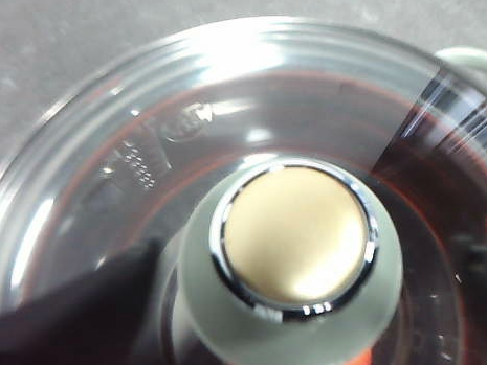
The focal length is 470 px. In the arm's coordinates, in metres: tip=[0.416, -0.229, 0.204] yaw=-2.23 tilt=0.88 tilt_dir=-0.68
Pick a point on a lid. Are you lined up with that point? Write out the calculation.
Lid: at (285, 132)
Where the gripper would land, going straight down: (307, 250)
Offset right in the picture ≈ -0.009 m
Offset up in the picture ≈ 0.089 m
Picture right, in the arm's axes = (cos(yaw), sin(yaw)) = (cos(-2.23), sin(-2.23)) = (-0.612, -0.790)
Picture up, in the arm's axes = (-sin(yaw), cos(yaw)) = (0.790, -0.612)
Move = offset right × picture right + offset up × picture up = -0.009 × (-0.612, -0.790) + 0.089 × (0.790, -0.612) = (0.076, -0.047) m
Goal = tip + move = (0.416, -0.229) + (0.076, -0.047) = (0.492, -0.276) m
Distance to move = √(0.076² + (-0.047)²) = 0.089 m
Lined up (within 0.02 m)? 0.089 ≥ 0.02, so no
